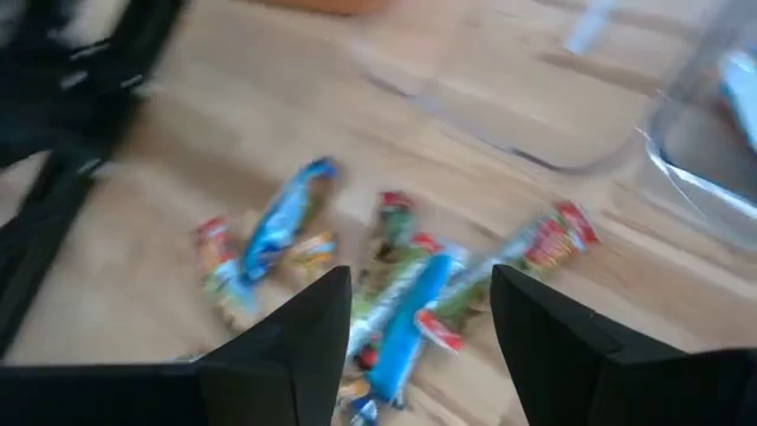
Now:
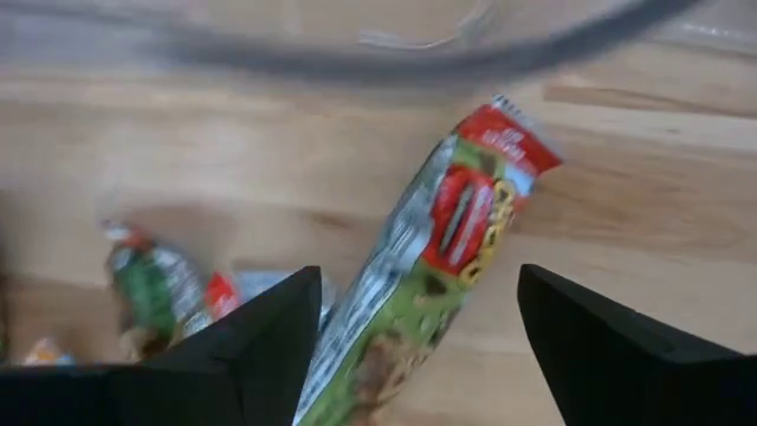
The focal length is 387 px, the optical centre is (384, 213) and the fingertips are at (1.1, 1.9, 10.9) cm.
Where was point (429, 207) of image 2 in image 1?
[533, 234]
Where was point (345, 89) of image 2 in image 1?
[510, 176]
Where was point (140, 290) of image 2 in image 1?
[393, 223]
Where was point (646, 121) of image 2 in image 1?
[645, 240]
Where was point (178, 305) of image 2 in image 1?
[401, 235]
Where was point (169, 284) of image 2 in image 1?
[405, 225]
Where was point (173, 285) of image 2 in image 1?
[406, 226]
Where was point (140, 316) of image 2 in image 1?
[386, 233]
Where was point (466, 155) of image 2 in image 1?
[556, 218]
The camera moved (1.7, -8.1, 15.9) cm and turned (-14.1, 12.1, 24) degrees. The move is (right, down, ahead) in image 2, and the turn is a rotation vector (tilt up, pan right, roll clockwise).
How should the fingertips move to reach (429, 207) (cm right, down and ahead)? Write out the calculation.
In image 1: (533, 234)
Lens distortion: small
Without the rotation = (533, 234) rotated by (14.1, -12.1, -24) degrees = (426, 97)
Disparity in y = 97 - 207 = -110 px
Pixels from centre = 97 - 213 = -116 px
Depth = (focal length * move down - pixels from centre * move ahead) / disparity = (387 * (-8.1) - (-116) * 15.9) / (-110) = (-3134.7 - (-1844.4)) / (-110) = -1290.3 / (-110) = 11.7 cm
Right of the camera = (x - centre x) * depth / focal length = (429 - 384) * 11.7 / 387 = 1.4 cm
Down from the camera = (y - centre y) * depth / focal length = (207 - 213) * 11.7 / 387 = -0.2 cm
From the fingertips = (right, down, depth) - fingertips = (1.4, -0.2, 11.7) - (1.1, 1.9, 10.9) = (0.3, -2.1, 0.8) cm
Would closing now pinch that exact spot? maybe
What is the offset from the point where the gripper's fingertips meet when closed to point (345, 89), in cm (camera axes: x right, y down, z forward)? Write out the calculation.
In image 1: (510, 176)
Lens distortion: small
Without the rotation = (510, 176) rotated by (14.1, -12.1, -24) degrees = (385, 48)
Disparity in y = 48 - 89 = -41 px
Pixels from centre = 48 - 213 = -165 px
Depth = (focal length * move down - pixels from centre * move ahead) / disparity = (387 * (-8.1) - (-165) * 15.9) / (-41) = (-3134.7 - (-2623.5)) / (-41) = -511.2 / (-41) = 12.5 cm
Right of the camera = (x - centre x) * depth / focal length = (345 - 384) * 12.5 / 387 = -1.3 cm
Down from the camera = (y - centre y) * depth / focal length = (89 - 213) * 12.5 / 387 = -4.0 cm
From the fingertips = (right, down, depth) - fingertips = (-1.3, -4.0, 12.5) - (1.1, 1.9, 10.9) = (-2.4, -5.9, 1.6) cm
Would closing now pinch that exact spot? no
